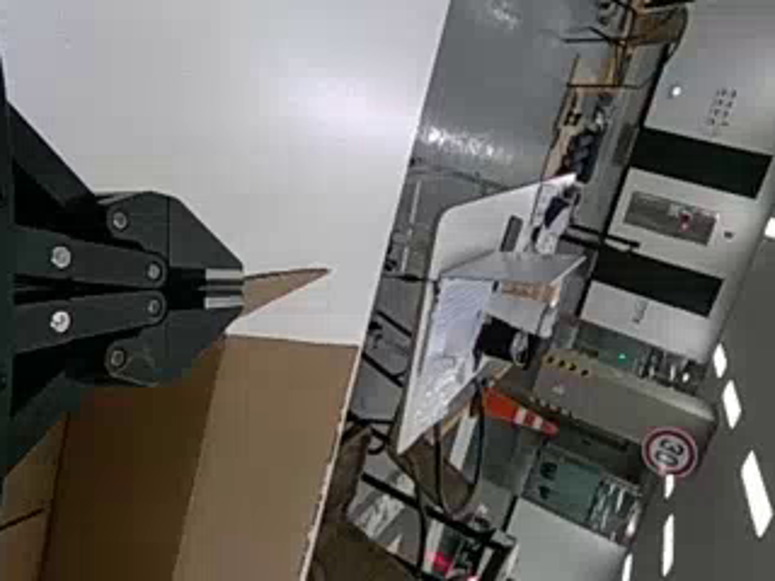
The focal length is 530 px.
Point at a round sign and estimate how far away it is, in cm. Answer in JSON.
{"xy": [669, 446], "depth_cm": 459.1}
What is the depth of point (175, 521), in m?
0.252
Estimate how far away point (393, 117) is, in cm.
52.5
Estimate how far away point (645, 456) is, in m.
4.696
